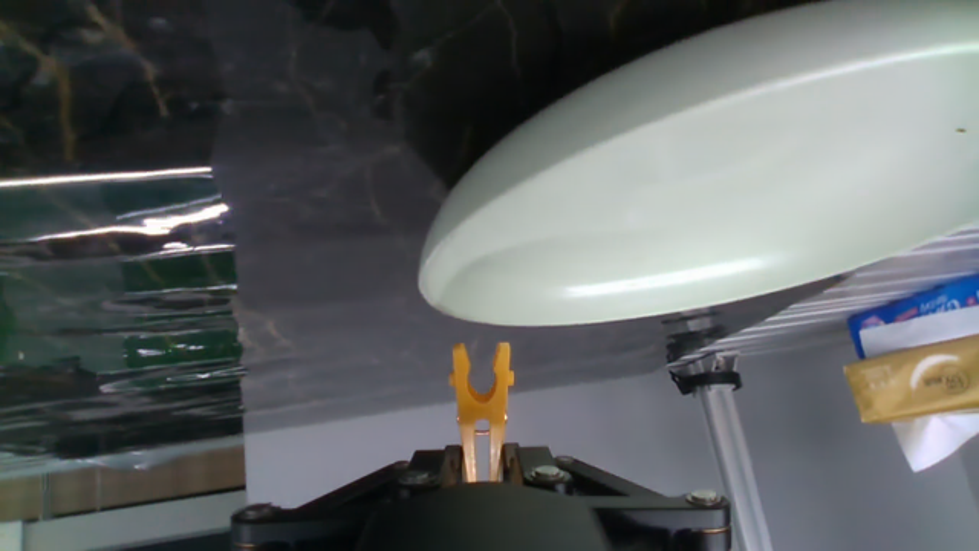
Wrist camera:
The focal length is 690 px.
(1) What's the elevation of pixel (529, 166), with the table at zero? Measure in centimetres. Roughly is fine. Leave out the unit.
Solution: 3
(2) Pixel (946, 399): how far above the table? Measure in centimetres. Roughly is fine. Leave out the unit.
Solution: 9
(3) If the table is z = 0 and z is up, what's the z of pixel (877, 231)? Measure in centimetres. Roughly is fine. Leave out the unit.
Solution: 2
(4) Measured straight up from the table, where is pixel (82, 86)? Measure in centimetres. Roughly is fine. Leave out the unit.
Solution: 0
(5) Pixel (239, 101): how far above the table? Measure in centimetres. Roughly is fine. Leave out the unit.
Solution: 0
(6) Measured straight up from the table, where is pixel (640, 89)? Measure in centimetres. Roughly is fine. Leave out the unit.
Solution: 2
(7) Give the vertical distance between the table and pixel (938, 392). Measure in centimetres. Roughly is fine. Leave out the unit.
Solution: 8
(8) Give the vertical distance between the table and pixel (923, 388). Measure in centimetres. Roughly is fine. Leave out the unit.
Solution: 7
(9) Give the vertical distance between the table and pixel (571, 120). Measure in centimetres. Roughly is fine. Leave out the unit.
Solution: 2
